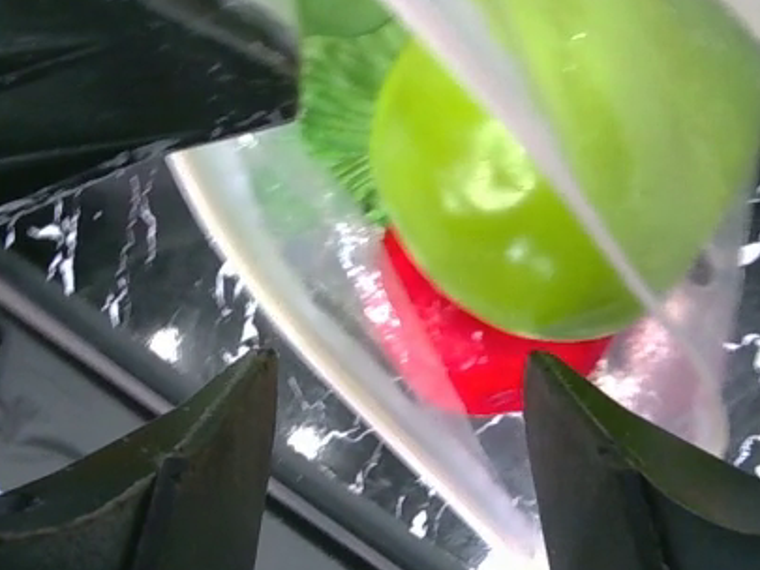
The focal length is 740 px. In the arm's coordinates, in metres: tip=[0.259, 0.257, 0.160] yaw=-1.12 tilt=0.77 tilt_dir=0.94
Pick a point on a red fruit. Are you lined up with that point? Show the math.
Red fruit: pixel (464, 366)
Going straight down, the gripper lands at: (471, 314)
Error right in the image ≈ -0.003 m
Error up in the image ≈ -0.016 m
Image right, in the arm's axes = (cos(yaw), sin(yaw)) = (cos(-1.12), sin(-1.12)) = (0.436, -0.900)
Image up, in the arm's axes = (-sin(yaw), cos(yaw)) = (0.900, 0.436)
Move = error right × image right + error up × image up = -0.003 × (0.436, -0.900) + (-0.016) × (0.900, 0.436) = (-0.016, -0.004) m
Goal = tip + move = (0.259, 0.257) + (-0.016, -0.004) = (0.243, 0.253) m
Distance to move = √((-0.016)² + (-0.004)²) = 0.016 m
Lined up (within 0.02 m)? 0.016 < 0.02, so yes
